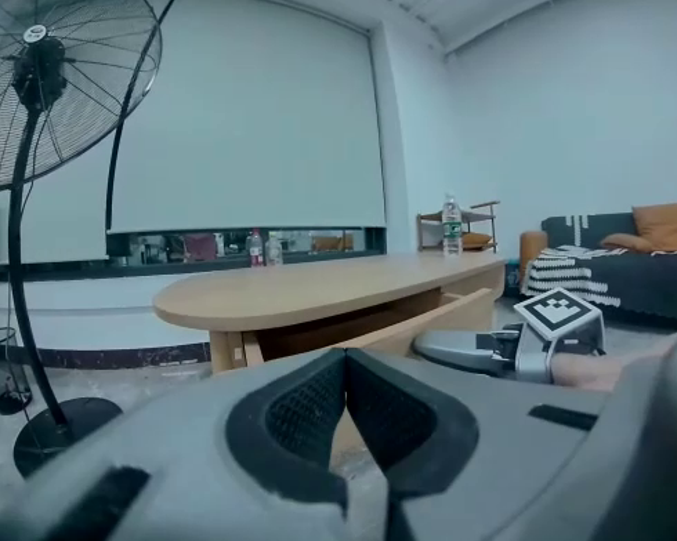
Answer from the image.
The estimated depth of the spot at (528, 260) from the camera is 1.0 metres.
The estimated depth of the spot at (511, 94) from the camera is 1.2 metres.
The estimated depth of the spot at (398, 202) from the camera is 1.4 metres.
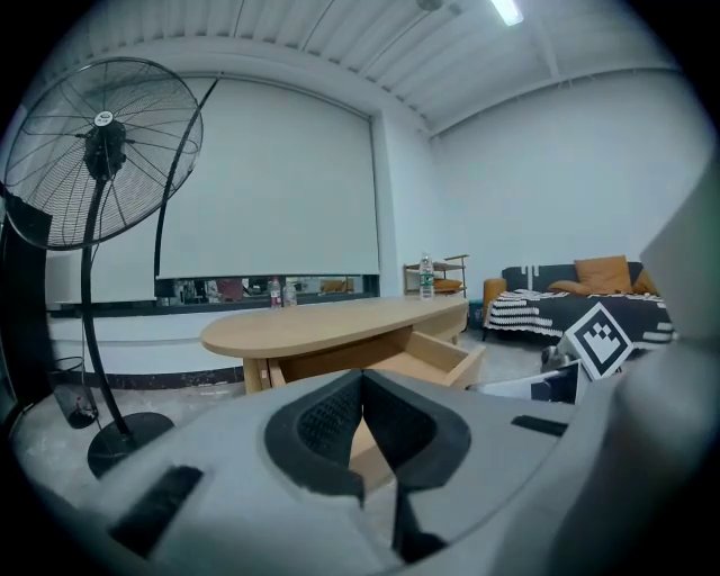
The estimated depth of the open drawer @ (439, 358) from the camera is 0.3 metres.
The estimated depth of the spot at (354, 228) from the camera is 1.5 metres.
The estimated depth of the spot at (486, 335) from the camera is 1.4 metres.
